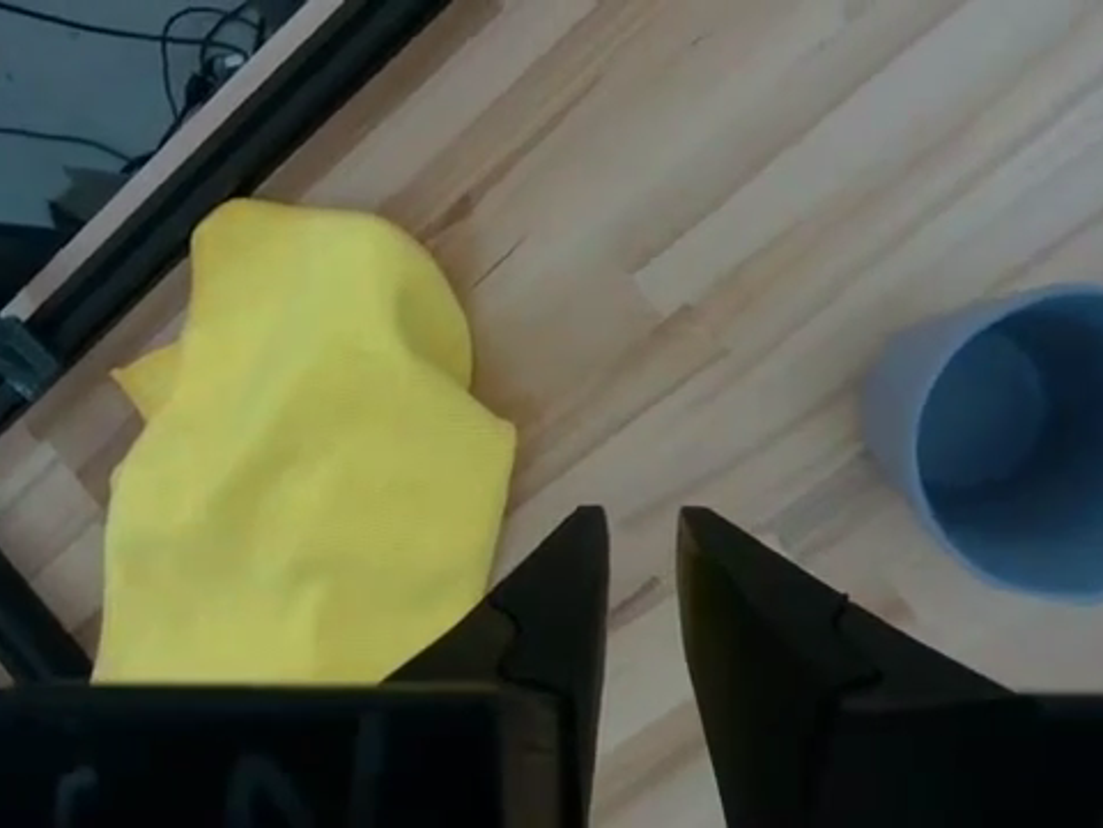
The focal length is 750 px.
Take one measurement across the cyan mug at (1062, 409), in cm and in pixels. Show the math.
Real size ≈ 8.6 cm
Endpoints: (1036, 595), (1080, 285)
Size in the image = √((1080 - 1036)² + (595 - 285)²) = 313 px
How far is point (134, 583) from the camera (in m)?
0.321
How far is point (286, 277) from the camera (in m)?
0.298
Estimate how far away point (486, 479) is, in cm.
29.5
